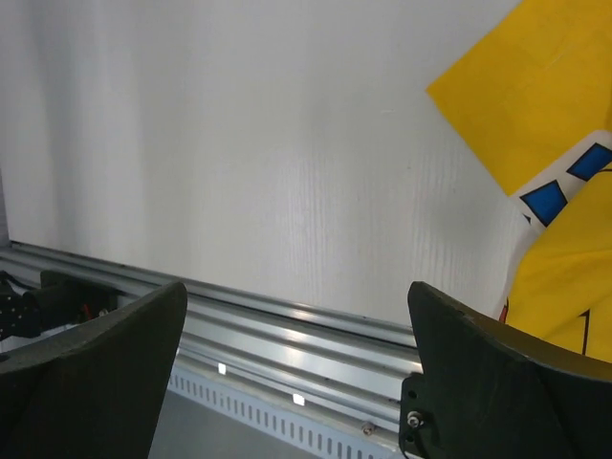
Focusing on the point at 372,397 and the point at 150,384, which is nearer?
the point at 150,384

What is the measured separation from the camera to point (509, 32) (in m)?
0.242

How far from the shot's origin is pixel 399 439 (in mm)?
320

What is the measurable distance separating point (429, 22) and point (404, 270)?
186 millimetres

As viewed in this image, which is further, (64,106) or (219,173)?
(64,106)

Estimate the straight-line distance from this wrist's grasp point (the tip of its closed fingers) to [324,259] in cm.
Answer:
19.5

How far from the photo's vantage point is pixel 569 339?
9.60 inches

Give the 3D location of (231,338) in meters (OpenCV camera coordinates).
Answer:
(-0.083, 0.119, 0.420)

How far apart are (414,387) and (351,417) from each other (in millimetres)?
78

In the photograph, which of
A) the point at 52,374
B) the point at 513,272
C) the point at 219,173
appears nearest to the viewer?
the point at 52,374

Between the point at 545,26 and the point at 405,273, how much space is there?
0.628 feet

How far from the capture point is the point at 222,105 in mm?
376

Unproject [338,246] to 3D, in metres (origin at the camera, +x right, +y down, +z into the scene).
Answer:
(0.028, 0.012, 0.333)

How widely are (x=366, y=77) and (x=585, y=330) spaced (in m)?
0.235

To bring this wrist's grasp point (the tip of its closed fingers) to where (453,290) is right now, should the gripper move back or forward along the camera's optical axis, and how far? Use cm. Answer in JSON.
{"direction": "forward", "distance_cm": 13.8}

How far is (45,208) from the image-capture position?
1.961 feet

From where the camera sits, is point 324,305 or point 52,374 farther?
point 324,305

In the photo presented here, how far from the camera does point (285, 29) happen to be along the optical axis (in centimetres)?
32.7

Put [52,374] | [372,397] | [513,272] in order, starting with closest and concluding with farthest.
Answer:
[52,374]
[513,272]
[372,397]

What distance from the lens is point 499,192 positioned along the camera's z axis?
261mm

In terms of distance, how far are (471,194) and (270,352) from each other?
252 millimetres

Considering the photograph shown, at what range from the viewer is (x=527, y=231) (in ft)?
0.838

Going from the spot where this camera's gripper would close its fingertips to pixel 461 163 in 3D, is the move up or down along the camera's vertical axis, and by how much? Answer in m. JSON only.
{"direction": "up", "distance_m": 0.070}

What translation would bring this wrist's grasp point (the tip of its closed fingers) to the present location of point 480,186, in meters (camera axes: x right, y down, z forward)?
(0.129, -0.053, 0.118)

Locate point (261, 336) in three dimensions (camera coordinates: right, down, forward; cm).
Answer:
(-4.7, 11.0, 39.8)

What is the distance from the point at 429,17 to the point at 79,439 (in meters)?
0.305

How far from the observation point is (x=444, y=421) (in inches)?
4.44
